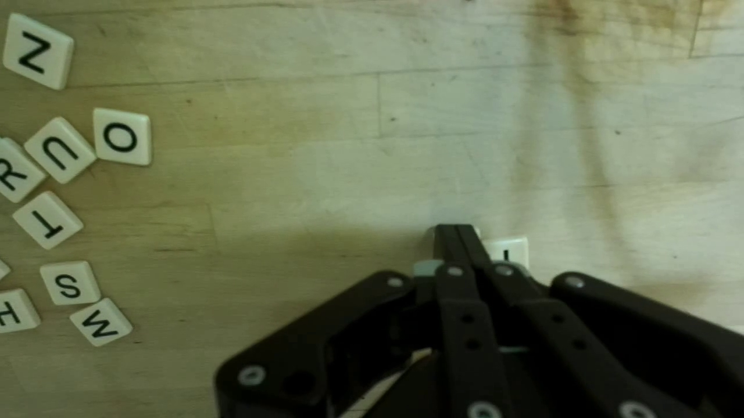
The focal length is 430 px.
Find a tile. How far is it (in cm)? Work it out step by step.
Pixel: (37, 56)
Opposite edges: (25, 77), (48, 26)
Span in pixels = √((48 - 25)² + (77 - 26)²) = 56 px
Actual span ≈ 2.0 cm
Distance from the camera = focal length × actual span / span in pixels = 430 × 2.0 / 56 = 15.4 cm
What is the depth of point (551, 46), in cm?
14.8
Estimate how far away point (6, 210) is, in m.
0.170
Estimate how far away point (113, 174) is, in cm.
16.4
